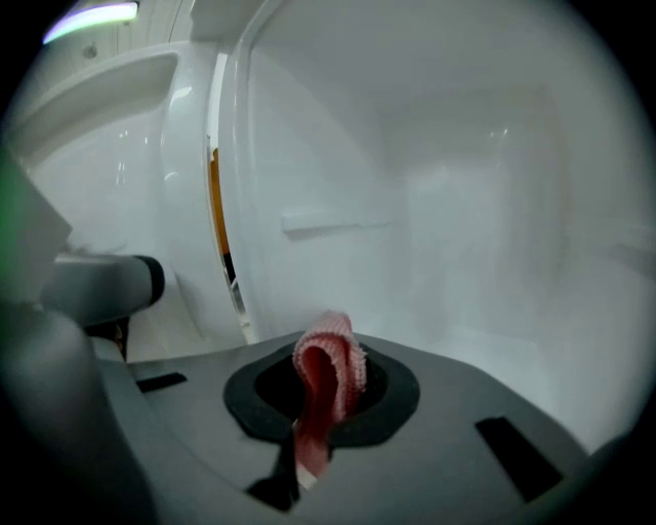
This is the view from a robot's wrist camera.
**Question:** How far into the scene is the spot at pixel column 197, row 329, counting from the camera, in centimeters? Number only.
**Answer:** 8.2

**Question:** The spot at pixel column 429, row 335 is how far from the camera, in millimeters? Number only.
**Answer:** 155

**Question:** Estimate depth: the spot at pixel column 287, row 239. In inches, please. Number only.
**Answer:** 3.7

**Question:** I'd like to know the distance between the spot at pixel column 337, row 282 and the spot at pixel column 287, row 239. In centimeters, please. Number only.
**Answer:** 5.8

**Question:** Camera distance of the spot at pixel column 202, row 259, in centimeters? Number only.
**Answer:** 8.1

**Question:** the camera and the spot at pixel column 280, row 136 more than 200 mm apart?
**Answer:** no

